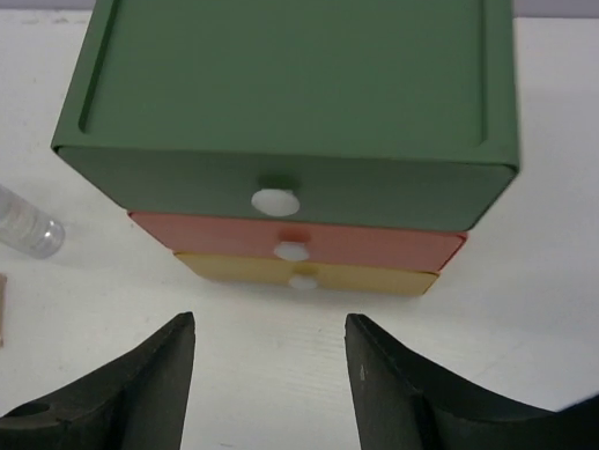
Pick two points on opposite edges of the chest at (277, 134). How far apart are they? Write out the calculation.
Actual size ≈ 18.0 cm
Opposite edges: (53, 134), (518, 134)
Apparent size = 518 - 53 = 465 px
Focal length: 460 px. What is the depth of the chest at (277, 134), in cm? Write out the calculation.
Depth = focal length · actual size / apparent size = 460 · 18.0 / 465 = 17.8 cm
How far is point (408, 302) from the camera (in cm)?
36.5
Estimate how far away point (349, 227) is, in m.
0.236
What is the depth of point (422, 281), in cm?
31.8
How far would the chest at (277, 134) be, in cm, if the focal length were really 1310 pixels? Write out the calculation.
Depth = focal length · actual size / apparent size = 1310 · 18.0 / 465 = 50.7 cm
